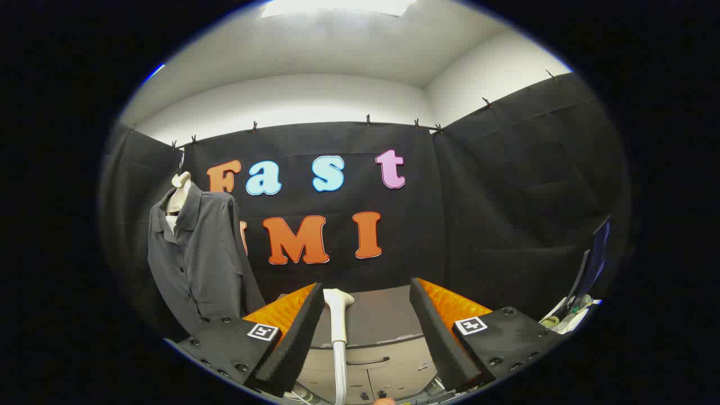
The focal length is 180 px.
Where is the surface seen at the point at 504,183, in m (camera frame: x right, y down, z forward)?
(0.815, -0.181, 0.851)

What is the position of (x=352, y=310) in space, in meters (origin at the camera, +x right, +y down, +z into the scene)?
(-0.039, 0.349, 0.481)

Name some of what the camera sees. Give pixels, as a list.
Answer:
- hanger (180,188)

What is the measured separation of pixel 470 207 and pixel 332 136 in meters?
1.110

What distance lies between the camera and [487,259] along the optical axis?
947 millimetres

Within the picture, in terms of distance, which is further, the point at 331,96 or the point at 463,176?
the point at 331,96

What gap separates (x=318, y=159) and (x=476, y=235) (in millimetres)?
1200

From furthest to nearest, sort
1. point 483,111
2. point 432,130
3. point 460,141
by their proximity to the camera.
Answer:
point 432,130 > point 460,141 > point 483,111

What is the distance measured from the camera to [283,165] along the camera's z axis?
109.1 cm

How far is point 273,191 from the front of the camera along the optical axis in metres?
1.055

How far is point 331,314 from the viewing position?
16.35 inches

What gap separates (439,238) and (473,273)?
0.396 m

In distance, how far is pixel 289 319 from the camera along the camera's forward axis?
3.32 inches

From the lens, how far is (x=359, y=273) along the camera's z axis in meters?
1.113

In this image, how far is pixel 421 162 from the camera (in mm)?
1315

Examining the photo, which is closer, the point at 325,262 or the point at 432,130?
the point at 325,262

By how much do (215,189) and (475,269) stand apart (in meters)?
1.892

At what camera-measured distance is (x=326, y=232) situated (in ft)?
3.598
